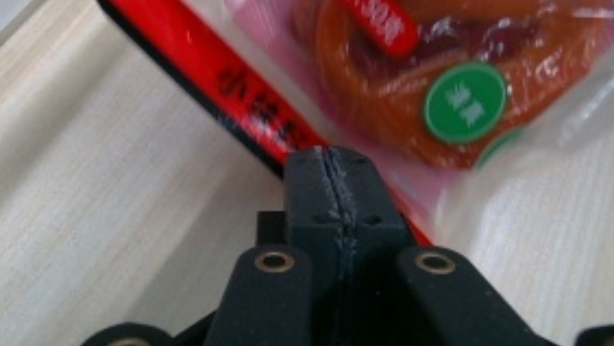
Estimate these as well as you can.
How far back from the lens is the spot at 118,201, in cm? It's 12.2 cm away.
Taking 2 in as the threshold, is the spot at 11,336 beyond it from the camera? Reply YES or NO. YES
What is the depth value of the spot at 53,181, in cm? Looks like 12.1 cm.
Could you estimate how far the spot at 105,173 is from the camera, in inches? The spot at 105,173 sits about 4.9 in away.
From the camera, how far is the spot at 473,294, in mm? It's roughly 64 mm from the lens.
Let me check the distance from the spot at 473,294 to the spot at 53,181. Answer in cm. Roughly 10.6 cm in a straight line.
